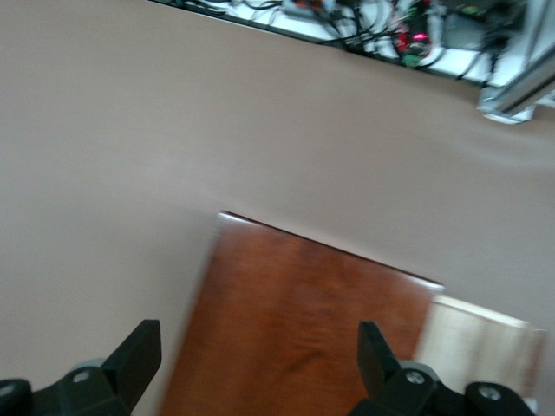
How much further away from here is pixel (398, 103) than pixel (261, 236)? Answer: Roughly 208 mm.
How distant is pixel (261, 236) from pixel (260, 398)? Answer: 181 mm or so.
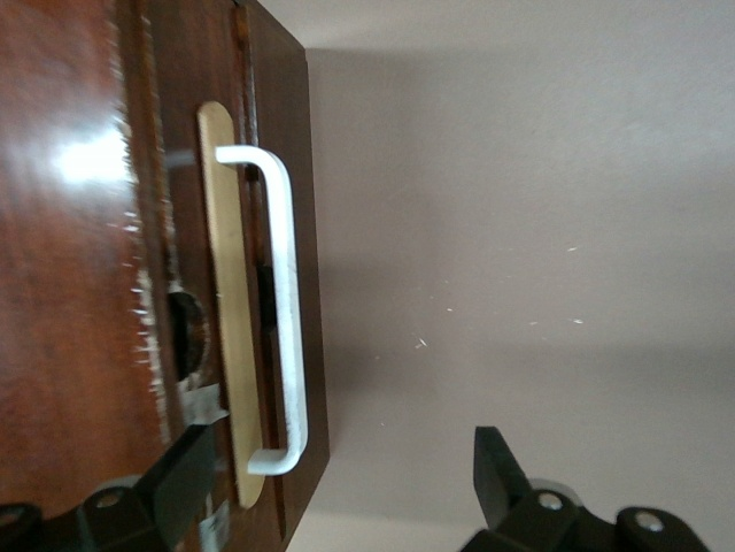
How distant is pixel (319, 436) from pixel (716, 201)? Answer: 346 mm or so.
